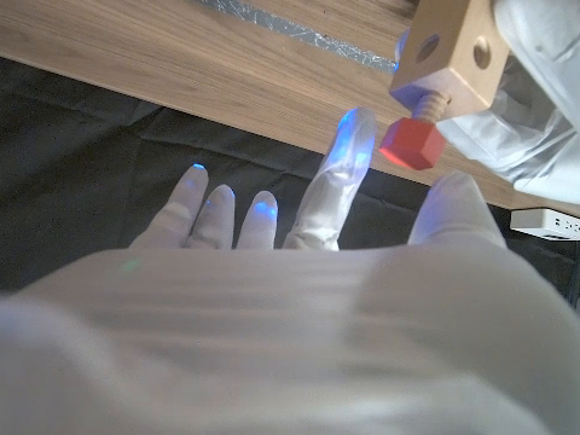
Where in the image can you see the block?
(452, 54)

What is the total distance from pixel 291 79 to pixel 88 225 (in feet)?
1.29

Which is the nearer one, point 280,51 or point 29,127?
point 280,51

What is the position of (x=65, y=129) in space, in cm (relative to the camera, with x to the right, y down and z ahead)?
(-37.5, -13.5, 41.6)

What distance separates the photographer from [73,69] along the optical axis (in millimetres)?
391

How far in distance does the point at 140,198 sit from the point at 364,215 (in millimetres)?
465

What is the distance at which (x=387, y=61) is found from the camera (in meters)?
0.31

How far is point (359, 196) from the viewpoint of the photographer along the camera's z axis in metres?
0.62

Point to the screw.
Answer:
[412, 137]

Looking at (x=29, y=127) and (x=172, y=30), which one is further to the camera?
(x=29, y=127)

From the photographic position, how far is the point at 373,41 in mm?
288

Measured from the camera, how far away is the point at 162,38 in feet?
1.02

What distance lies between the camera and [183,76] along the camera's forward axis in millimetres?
379

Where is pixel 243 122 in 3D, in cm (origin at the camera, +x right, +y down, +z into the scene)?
(-8.7, -15.9, 48.9)

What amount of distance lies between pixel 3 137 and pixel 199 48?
356mm

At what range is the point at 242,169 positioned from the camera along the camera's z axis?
522mm

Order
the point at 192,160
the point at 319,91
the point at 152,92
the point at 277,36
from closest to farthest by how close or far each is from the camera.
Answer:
the point at 277,36 < the point at 319,91 < the point at 152,92 < the point at 192,160

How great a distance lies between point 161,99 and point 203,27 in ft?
0.67

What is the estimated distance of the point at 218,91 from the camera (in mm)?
404
